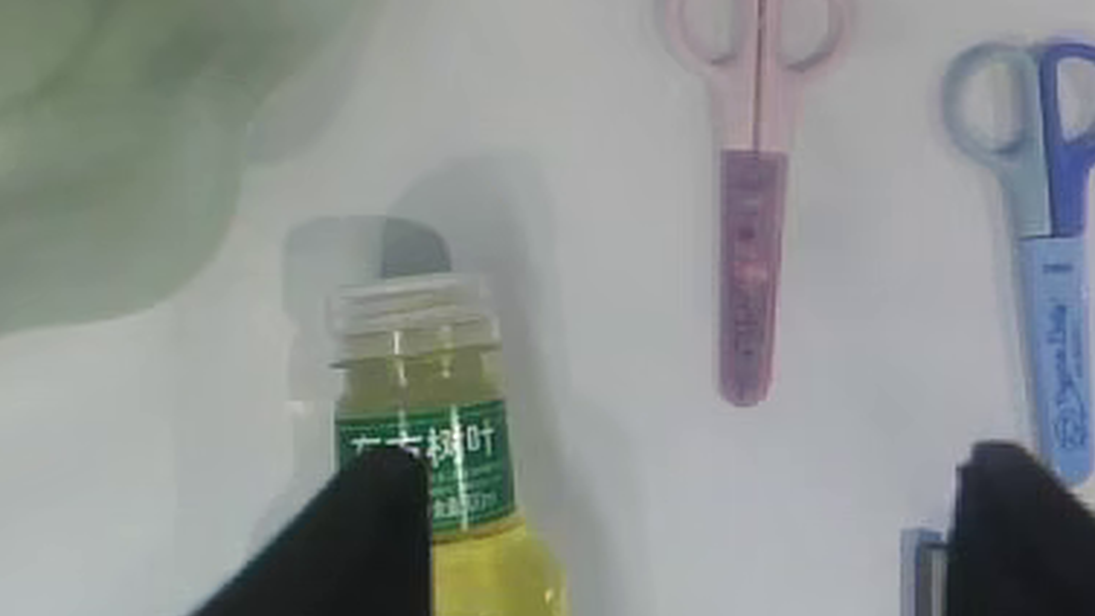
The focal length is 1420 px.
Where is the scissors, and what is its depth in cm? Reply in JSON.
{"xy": [1044, 164], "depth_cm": 40.0}
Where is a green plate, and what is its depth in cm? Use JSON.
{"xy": [4, 149], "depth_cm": 36.1}
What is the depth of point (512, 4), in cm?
38.5
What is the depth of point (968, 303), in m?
0.398
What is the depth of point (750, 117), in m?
0.391
